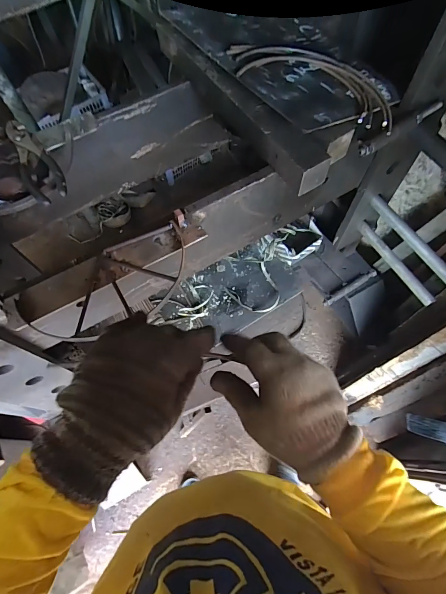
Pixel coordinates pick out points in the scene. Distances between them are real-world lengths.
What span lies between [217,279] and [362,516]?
850mm

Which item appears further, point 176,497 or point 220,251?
point 220,251

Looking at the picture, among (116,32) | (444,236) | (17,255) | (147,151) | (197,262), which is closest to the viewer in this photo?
(197,262)

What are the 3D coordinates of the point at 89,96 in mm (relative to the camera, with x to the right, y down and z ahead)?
(-667, -1005, 1697)

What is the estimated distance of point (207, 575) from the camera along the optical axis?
24.5 centimetres

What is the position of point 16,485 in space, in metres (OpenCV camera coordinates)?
(-0.149, 0.137, 0.246)

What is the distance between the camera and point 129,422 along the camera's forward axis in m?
0.266

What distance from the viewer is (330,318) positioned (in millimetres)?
1409

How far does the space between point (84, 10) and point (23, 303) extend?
966mm

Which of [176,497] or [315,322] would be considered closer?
[176,497]

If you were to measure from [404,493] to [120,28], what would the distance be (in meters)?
2.360

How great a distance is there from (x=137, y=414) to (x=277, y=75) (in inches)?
20.81

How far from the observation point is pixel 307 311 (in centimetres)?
143.1

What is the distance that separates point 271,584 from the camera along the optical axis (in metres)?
0.240

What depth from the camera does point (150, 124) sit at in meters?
0.665

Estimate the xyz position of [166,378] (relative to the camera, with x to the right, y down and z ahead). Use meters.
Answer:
(-0.047, 0.068, 0.283)

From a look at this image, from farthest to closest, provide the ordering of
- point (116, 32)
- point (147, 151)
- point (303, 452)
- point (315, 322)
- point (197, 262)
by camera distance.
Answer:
point (116, 32) → point (315, 322) → point (147, 151) → point (197, 262) → point (303, 452)

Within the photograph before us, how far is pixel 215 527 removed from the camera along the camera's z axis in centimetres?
28.8

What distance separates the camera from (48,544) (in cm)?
24.1

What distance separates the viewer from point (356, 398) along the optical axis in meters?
1.160

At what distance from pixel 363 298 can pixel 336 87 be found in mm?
838

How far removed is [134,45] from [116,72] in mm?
243

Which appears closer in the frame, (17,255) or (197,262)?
(197,262)
